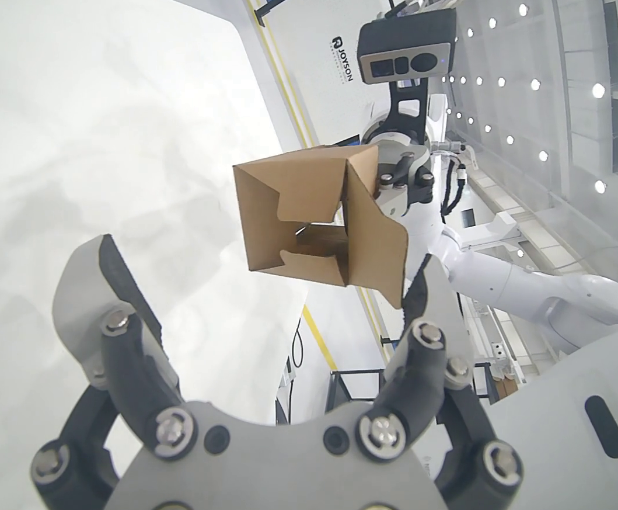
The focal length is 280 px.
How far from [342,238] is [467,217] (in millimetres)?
6433

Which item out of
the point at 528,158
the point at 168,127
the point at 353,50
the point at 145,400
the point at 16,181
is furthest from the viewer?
the point at 528,158

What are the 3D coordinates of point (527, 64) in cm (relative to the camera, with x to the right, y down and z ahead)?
(364.3, -314.8, 456.2)

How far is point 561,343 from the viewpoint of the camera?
506mm

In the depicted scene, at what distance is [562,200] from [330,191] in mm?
6392

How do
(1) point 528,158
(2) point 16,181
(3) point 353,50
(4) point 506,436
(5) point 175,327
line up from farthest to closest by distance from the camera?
(1) point 528,158 > (3) point 353,50 > (4) point 506,436 > (5) point 175,327 > (2) point 16,181

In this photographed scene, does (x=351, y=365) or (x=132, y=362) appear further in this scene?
(x=351, y=365)

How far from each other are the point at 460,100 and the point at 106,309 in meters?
7.793

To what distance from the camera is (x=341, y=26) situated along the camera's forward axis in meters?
2.359

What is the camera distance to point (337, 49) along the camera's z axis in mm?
2461

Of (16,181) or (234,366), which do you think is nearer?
(16,181)

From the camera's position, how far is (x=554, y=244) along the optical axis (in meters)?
5.042

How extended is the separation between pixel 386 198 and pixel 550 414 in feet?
1.188

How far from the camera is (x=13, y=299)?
0.511 ft

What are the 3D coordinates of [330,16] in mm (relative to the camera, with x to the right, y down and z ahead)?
(202, -2107, 2336)

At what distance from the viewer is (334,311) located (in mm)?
2723

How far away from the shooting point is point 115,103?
10.01 inches

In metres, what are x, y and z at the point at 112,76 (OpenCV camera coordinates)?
(-0.202, -0.185, 0.254)

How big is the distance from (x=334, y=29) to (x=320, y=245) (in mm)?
2972

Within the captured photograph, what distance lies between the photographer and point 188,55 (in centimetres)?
38.2

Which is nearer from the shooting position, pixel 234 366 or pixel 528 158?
pixel 234 366

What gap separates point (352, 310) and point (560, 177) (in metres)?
4.450

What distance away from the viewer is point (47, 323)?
173 mm
